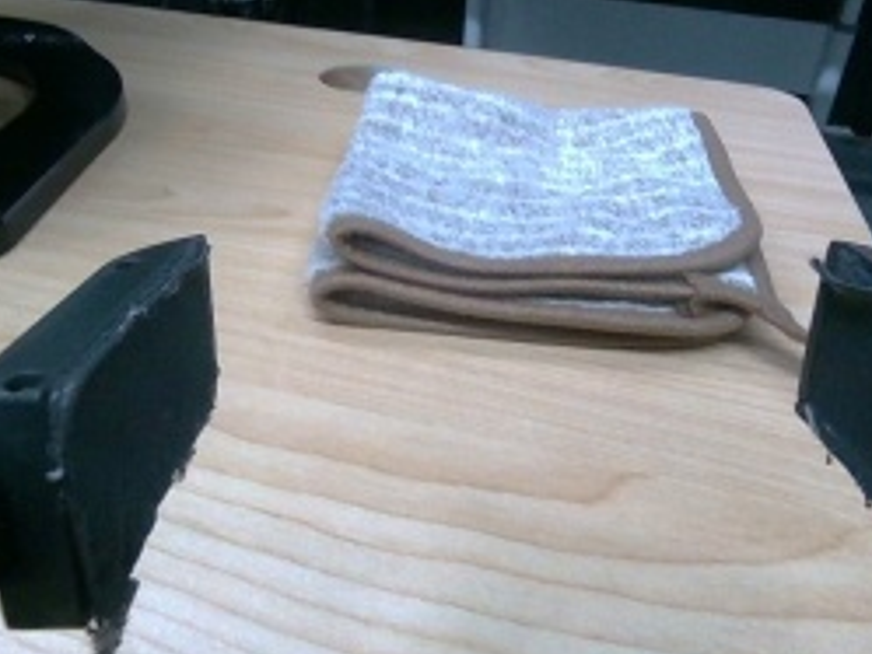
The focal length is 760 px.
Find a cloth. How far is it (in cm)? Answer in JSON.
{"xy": [523, 222], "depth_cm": 25.6}
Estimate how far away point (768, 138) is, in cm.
39.8
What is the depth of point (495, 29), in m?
1.720
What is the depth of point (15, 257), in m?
0.258
